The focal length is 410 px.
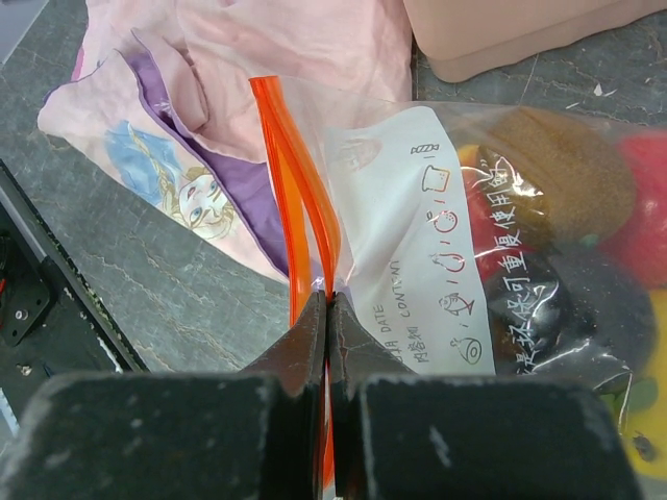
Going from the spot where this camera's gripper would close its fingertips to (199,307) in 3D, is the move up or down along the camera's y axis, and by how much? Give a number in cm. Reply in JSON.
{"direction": "down", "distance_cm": 2.9}

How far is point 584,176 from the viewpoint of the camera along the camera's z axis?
152mm

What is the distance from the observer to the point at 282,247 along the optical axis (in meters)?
0.31

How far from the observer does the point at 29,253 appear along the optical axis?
41.3 centimetres

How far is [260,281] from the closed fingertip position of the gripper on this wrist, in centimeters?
17.7

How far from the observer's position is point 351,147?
0.17m

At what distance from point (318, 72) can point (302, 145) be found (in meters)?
0.16

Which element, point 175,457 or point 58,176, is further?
point 58,176

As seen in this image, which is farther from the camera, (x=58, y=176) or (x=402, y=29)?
(x=58, y=176)

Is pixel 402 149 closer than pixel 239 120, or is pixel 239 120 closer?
pixel 402 149

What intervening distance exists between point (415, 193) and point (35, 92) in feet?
1.71

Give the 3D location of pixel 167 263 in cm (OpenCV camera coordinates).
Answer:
(-14.5, 1.0, 35.3)

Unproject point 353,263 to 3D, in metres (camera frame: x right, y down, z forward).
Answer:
(0.008, 0.004, 0.150)

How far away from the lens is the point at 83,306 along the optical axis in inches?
14.93

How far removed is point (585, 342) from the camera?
142 mm

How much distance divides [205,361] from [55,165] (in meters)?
0.29

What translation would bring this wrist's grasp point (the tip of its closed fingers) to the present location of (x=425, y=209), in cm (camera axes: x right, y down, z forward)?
(3.7, -3.2, 0.4)

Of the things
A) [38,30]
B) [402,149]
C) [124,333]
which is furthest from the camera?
[38,30]

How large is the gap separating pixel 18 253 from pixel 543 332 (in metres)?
0.48

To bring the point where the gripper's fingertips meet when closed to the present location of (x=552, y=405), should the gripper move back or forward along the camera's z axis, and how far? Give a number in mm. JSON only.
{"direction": "back", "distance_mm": 117}

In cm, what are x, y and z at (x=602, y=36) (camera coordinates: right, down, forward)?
(17.7, -14.1, 26.4)

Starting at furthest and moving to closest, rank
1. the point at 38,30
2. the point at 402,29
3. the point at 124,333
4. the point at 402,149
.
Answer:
the point at 38,30 → the point at 124,333 → the point at 402,29 → the point at 402,149

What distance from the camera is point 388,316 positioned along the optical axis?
0.15 meters

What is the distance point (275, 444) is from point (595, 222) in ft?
0.51

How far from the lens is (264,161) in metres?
0.33

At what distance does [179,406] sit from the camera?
0.03 meters

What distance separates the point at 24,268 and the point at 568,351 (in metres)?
0.47
